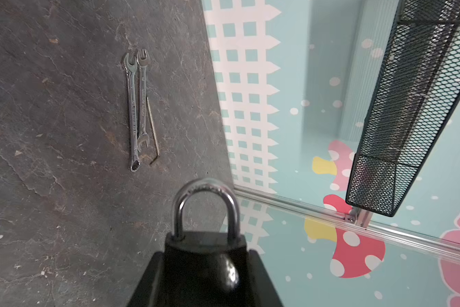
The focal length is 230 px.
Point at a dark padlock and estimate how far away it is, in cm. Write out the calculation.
Position in the image: (205, 257)
Edges: (165, 249), (246, 249)
Apparent span = 246 - 165 = 81 px
Real span ≈ 3.1 cm
Distance = focal length · real span / apparent span = 230 · 3.1 / 81 = 8.8 cm
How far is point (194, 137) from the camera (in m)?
0.550
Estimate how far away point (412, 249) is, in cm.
69.7
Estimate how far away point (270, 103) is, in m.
0.637
